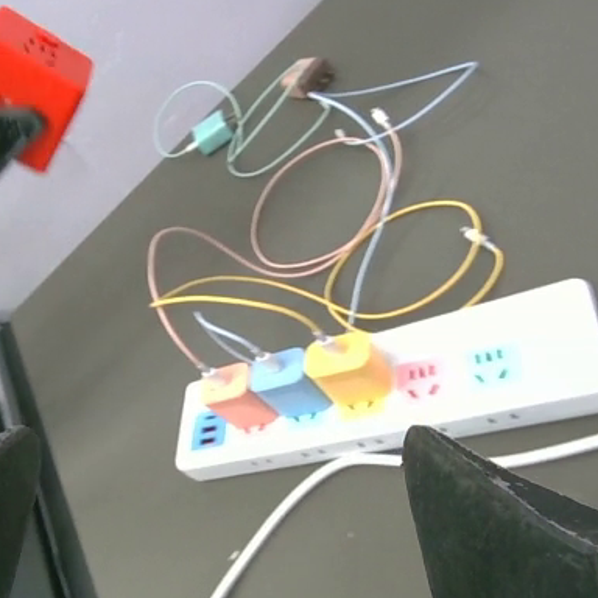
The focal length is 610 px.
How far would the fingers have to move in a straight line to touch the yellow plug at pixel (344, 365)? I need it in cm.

Roughly 23.5 centimetres

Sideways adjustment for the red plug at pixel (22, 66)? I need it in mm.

110 millimetres left

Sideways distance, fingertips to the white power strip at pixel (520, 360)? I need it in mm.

171 millimetres right

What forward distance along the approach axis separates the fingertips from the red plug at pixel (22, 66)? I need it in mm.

Roughly 251 millimetres

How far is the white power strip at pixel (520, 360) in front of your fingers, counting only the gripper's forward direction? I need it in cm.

Roughly 14.6 centimetres

